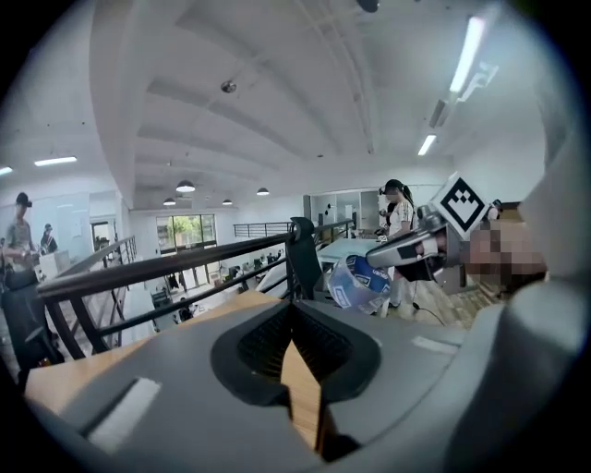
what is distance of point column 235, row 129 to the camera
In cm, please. 318.1 centimeters
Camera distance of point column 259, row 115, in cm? 282.3 centimeters
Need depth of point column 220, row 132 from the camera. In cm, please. 314.1 centimeters
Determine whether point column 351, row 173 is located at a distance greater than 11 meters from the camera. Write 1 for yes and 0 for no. 0
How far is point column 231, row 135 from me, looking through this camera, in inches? 133.6 inches
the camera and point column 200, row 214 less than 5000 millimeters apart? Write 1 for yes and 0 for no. 0
